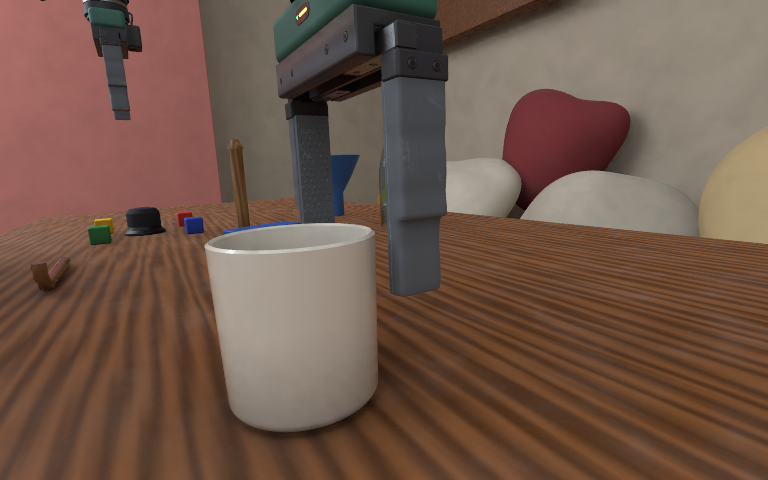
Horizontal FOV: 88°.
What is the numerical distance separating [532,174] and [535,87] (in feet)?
3.055

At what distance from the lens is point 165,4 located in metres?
3.082

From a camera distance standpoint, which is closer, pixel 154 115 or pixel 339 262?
pixel 339 262

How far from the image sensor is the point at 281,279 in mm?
151

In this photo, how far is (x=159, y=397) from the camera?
20.0 centimetres

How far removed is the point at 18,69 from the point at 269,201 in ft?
8.225

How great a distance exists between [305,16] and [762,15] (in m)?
2.699

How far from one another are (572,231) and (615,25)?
255.2cm

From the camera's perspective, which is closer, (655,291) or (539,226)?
(655,291)

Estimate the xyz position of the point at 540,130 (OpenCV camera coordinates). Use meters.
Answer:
(0.943, -0.660, 2.420)

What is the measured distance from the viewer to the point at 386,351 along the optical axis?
0.239 metres

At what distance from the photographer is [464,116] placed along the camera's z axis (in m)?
3.661

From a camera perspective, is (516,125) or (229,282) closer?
(229,282)

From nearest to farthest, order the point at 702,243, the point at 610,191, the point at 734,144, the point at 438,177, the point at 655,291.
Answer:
the point at 438,177 → the point at 655,291 → the point at 702,243 → the point at 610,191 → the point at 734,144

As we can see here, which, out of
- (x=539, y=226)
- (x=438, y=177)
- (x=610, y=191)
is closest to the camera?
(x=438, y=177)

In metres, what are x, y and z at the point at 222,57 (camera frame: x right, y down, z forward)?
(-1.433, -1.619, 3.564)

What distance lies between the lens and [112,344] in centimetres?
26.7

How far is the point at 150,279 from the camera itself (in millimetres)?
435

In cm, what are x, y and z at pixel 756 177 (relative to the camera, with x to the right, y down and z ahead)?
(124.3, -20.9, 134.0)

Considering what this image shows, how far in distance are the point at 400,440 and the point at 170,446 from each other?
0.307 ft

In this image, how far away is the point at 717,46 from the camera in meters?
2.078

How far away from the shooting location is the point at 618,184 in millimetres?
1899

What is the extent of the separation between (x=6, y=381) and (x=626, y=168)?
2941 millimetres
